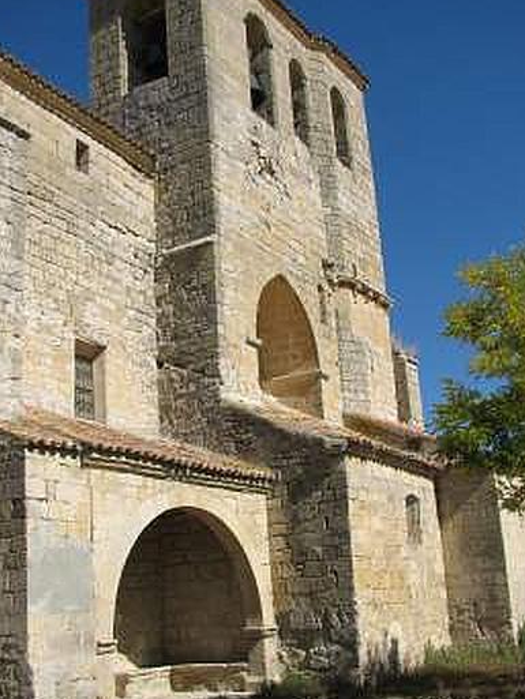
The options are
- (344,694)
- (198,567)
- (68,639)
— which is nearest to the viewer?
(68,639)

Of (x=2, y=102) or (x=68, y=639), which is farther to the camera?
(x=2, y=102)

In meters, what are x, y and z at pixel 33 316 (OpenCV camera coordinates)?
(-3.00, -0.43, 11.55)

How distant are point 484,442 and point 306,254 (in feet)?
24.4

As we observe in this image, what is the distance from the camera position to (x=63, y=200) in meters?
12.7

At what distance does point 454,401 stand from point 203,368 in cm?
441

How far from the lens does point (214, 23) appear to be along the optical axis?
1588 centimetres

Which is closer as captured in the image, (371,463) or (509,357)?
(509,357)

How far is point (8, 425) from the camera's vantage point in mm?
9404

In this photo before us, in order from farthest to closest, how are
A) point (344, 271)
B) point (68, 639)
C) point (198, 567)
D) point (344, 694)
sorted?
point (344, 271) → point (198, 567) → point (344, 694) → point (68, 639)

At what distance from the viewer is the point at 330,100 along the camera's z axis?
19.7 metres

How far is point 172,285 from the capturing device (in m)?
14.2

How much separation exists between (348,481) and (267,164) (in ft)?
22.1

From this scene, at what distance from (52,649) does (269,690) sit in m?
3.73

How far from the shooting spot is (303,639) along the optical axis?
11.9 meters

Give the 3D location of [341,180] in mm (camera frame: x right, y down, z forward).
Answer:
(1663, -3555, 18644)

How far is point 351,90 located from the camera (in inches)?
819

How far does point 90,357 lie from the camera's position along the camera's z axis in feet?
41.9

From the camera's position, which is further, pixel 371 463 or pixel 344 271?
pixel 344 271

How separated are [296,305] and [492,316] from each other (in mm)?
6175

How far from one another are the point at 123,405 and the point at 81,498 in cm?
368

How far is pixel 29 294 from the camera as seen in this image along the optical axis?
38.0 feet

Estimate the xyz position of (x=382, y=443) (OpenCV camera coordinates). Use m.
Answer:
(2.03, 1.59, 14.98)
